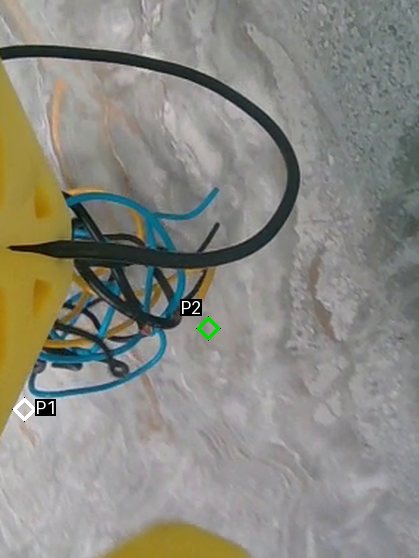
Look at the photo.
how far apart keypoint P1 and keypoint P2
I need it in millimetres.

Somewhere around 78 mm.

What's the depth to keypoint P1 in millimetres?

The camera is 229 mm from keypoint P1.

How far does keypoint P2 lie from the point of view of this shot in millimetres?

Roughly 218 mm.

